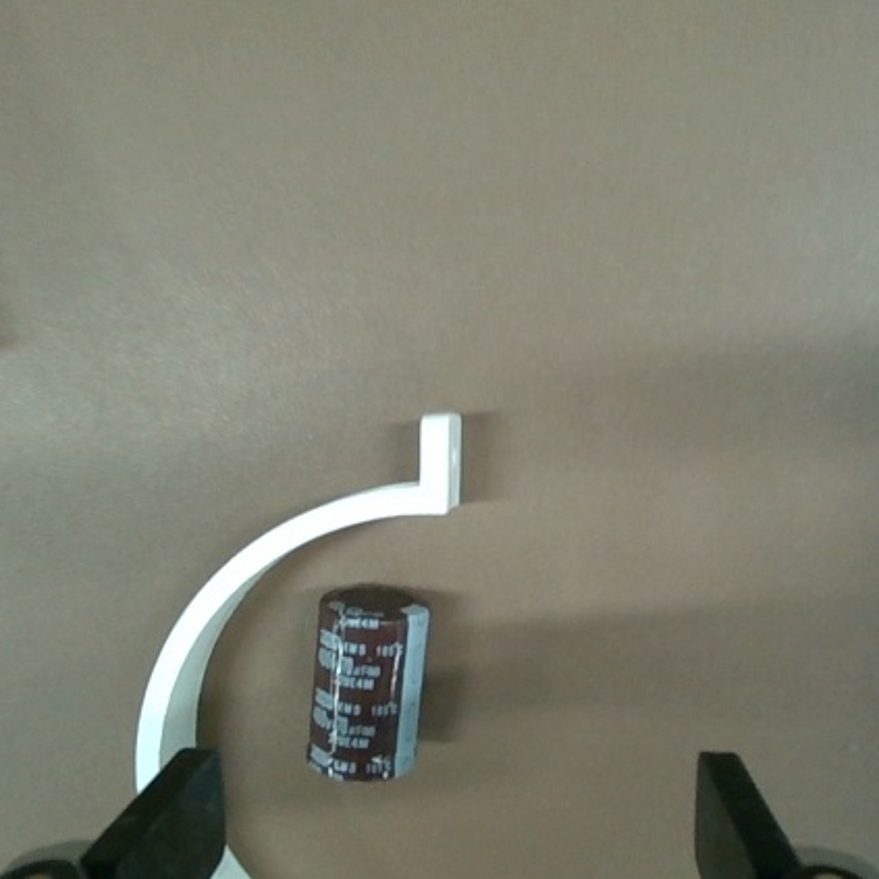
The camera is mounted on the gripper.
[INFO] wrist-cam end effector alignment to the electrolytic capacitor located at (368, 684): Left 0.026 metres, up 0.009 metres
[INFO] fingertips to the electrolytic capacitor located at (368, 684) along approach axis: 0.043 metres
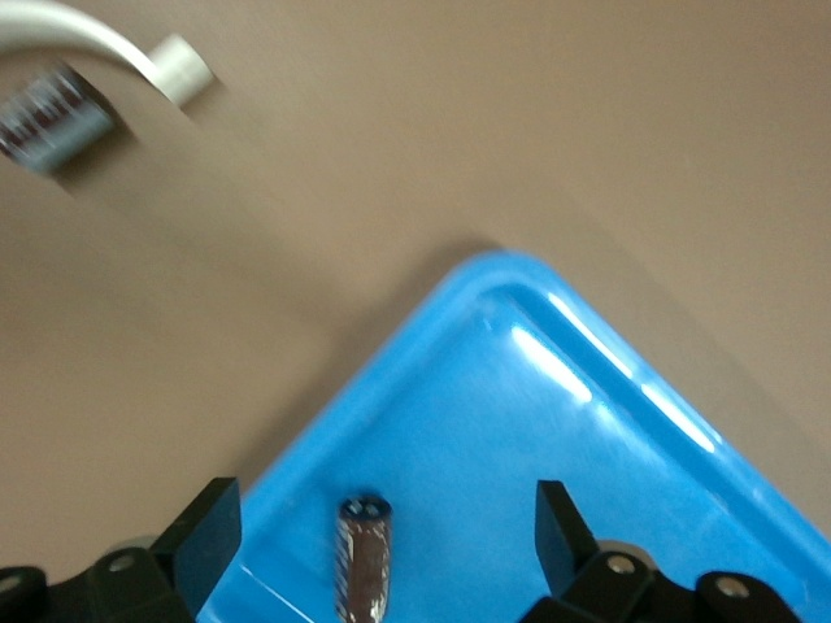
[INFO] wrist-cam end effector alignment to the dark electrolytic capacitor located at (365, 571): Left 0.019 metres, down 0.083 metres
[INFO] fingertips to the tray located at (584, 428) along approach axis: 0.121 metres
